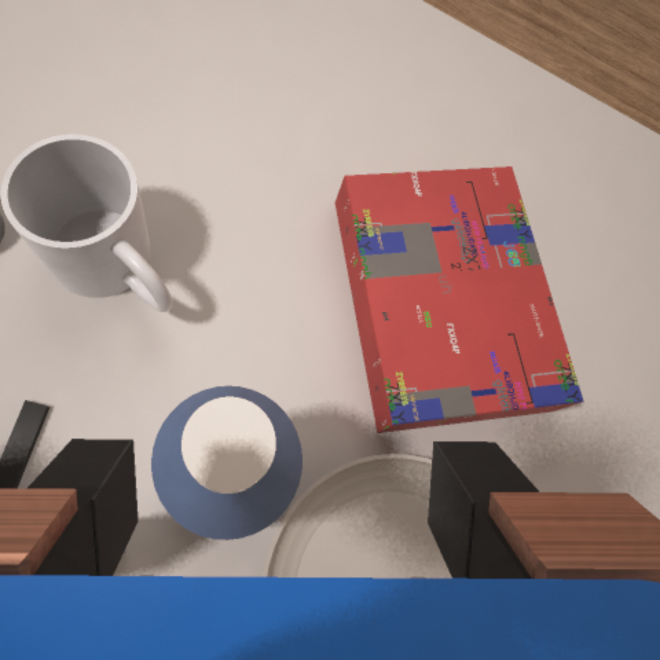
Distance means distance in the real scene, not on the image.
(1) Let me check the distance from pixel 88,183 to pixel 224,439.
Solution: Approx. 24.8 cm.
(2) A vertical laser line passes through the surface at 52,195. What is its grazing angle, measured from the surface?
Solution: Approx. 2 degrees.
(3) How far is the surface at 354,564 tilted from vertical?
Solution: Approx. 90 degrees.
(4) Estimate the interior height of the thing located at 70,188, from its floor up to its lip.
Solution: Approx. 7.5 cm.
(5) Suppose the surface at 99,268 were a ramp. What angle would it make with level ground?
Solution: Approx. 88 degrees.
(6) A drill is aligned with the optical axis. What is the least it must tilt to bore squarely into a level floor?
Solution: Approx. 22 degrees.
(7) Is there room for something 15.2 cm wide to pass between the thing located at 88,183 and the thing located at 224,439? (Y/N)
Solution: N.
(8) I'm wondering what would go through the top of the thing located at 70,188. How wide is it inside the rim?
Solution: Approx. 6.6 cm.
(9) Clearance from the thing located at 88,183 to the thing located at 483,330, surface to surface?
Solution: Approx. 12.2 cm.
